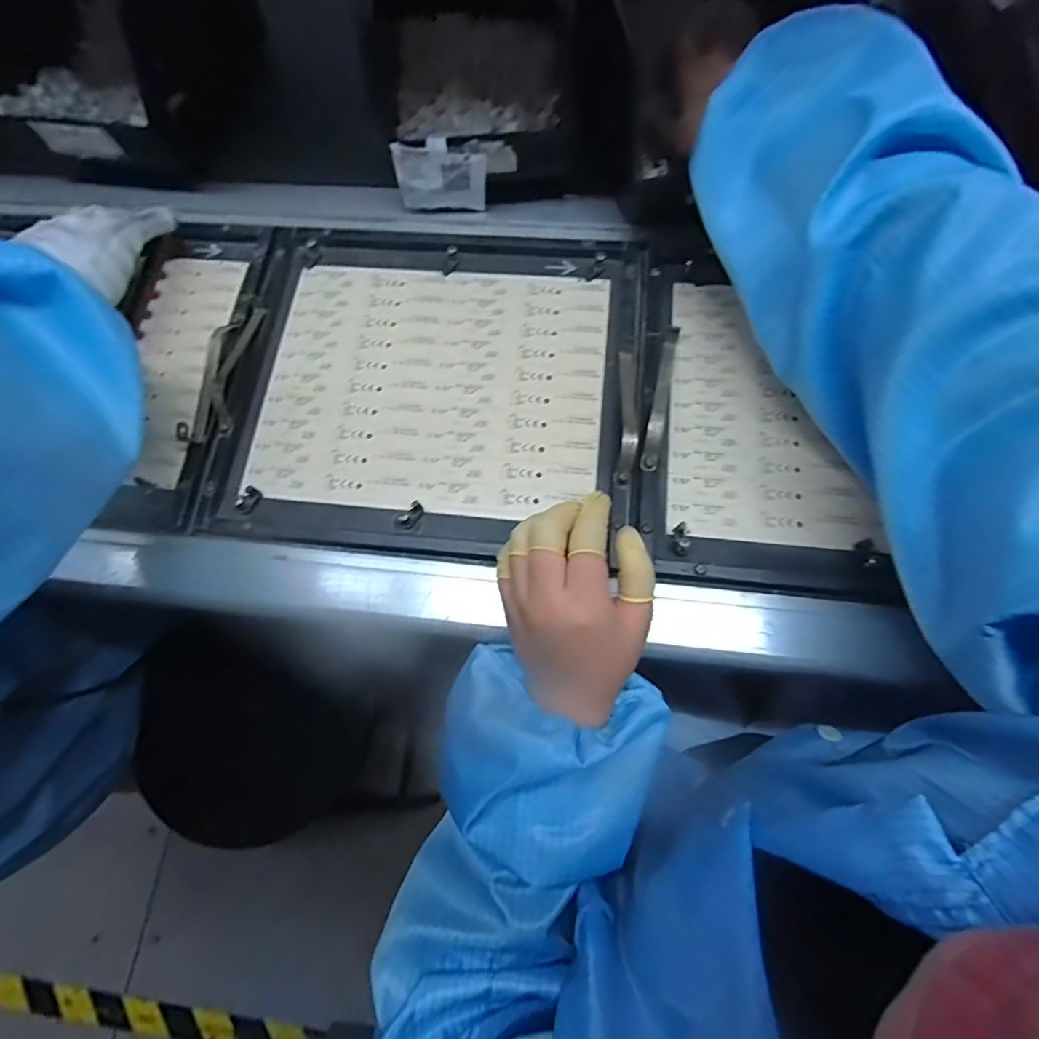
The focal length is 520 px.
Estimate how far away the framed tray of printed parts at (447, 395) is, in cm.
39.0
